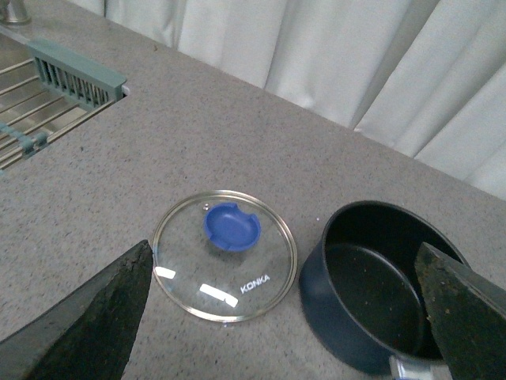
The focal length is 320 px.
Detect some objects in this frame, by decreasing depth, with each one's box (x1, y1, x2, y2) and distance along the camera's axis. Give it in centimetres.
- dish drying rack: [0, 39, 126, 173]; 59.4 cm
- metal sink: [0, 33, 114, 170]; 53.7 cm
- white curtain: [71, 0, 506, 200]; 49.6 cm
- dark blue pot: [300, 201, 466, 374]; 37.2 cm
- glass pot lid: [152, 190, 297, 322]; 36.5 cm

